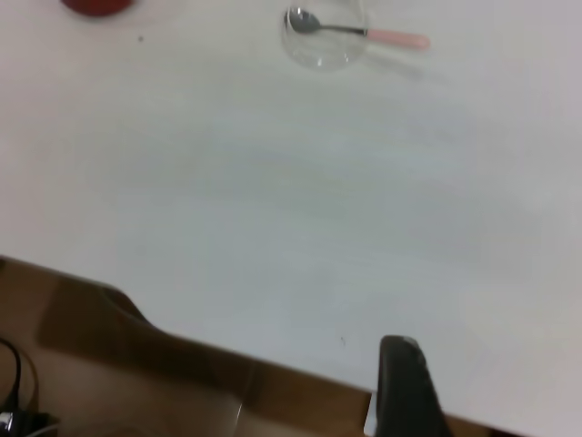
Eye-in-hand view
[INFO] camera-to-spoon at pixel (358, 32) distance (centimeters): 54.8
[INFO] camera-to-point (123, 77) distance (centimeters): 53.9
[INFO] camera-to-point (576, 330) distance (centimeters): 44.5
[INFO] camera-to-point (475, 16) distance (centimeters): 55.1
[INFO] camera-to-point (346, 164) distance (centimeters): 50.1
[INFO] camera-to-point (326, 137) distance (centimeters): 51.1
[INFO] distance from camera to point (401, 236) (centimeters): 47.6
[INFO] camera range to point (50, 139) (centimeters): 51.8
